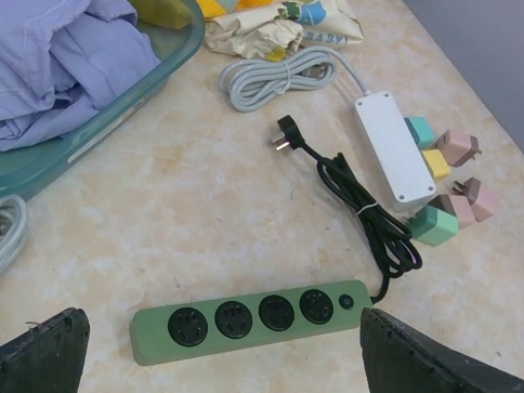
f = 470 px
Q1. Is it correct to say that the plug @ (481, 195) sits farther from the camera than the green power strip @ (179, 332)?
A1. yes

Q2. If the plug and the green power strip @ (179, 332) were both pushed rightward across the camera's view, which of the green power strip @ (179, 332) or the plug would be in the lead?
A2. the plug

Q3. Would the plug need a longer hook than the green power strip @ (179, 332) to pull it in to the camera?
A3. yes

Q4. In the horizontal range covered by the plug and the white power strip @ (398, 154), is the white power strip @ (398, 154) at the right or left end?
A4. left

Q5. Suppose the wrist-camera picture is spun 180 degrees. Of the green power strip @ (179, 332) or the plug, which ends up closer to the image's bottom?
A5. the plug

Q6. If this photo were turned upside down, would the white power strip @ (398, 154) show up to the left or right of the green power strip @ (179, 332)?
A6. left

